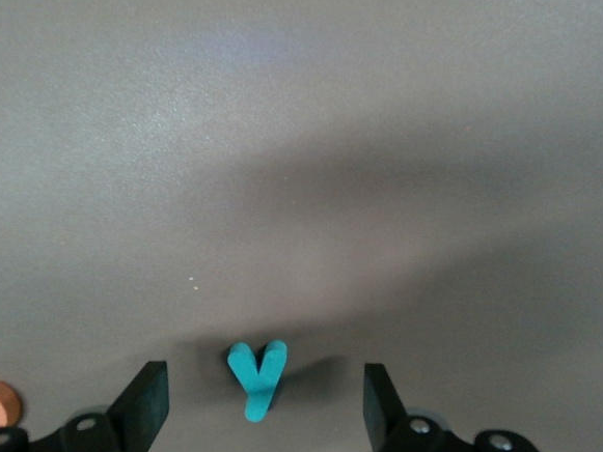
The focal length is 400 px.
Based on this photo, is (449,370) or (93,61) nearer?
(93,61)

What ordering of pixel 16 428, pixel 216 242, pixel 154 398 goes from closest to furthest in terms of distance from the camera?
pixel 16 428, pixel 154 398, pixel 216 242

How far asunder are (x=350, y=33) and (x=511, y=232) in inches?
3.80

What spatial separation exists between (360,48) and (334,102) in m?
0.021

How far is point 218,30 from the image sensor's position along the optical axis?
0.145 meters

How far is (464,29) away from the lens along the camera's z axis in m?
0.143

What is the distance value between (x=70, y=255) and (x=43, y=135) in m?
0.048

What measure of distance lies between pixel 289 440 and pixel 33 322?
120mm

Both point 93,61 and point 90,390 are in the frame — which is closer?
point 93,61

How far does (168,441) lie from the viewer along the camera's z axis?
175 mm

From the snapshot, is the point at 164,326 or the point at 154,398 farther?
the point at 164,326

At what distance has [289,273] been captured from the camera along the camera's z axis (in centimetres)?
16.0

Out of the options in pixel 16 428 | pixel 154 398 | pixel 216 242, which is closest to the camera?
pixel 16 428

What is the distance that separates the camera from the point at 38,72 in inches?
5.82

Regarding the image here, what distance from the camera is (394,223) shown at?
156 millimetres

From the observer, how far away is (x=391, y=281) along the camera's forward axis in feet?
0.526

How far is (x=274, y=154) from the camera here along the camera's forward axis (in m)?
0.152

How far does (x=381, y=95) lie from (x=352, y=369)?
0.110 meters

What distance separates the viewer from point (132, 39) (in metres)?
0.146

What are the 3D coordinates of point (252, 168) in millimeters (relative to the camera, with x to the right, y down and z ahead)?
(-19, -22, 153)

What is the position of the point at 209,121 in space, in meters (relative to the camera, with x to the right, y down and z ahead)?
(-0.035, -0.039, 0.150)

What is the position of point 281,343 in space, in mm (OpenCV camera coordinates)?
(-8, 48, 163)

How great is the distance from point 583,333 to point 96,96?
0.214m
